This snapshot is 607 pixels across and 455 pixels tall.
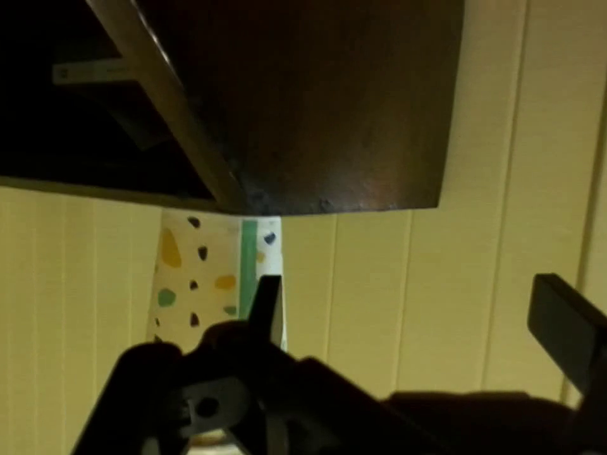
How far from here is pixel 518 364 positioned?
40.1 cm

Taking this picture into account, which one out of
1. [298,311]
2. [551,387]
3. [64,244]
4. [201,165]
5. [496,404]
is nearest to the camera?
[496,404]

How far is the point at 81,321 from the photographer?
75.5cm

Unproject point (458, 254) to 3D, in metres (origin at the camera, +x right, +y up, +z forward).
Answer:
(0.142, -0.025, 0.419)

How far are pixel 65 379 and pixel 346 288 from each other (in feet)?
1.85

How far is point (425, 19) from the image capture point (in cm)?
31.2

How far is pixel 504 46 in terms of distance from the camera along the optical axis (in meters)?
0.38

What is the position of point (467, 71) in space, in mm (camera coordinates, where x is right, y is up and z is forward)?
(141, 135, 394)

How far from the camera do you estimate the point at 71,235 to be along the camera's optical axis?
29.45 inches

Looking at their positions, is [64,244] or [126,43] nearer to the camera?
[126,43]

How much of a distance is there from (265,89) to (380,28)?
0.369 feet

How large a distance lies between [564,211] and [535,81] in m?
0.11

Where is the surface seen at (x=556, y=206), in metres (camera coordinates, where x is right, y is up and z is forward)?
(0.207, 0.017, 0.372)

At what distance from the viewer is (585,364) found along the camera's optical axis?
12.5 centimetres

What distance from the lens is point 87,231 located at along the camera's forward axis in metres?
0.73

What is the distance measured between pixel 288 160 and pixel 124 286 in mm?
572

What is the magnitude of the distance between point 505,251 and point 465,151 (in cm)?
9.4

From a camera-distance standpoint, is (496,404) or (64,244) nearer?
(496,404)

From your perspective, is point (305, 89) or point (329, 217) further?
point (329, 217)

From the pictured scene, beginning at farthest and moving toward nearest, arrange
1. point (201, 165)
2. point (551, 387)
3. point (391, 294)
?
point (391, 294), point (551, 387), point (201, 165)

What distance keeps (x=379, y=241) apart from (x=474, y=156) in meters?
0.12

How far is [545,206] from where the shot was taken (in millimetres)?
376

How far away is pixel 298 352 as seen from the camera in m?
0.54
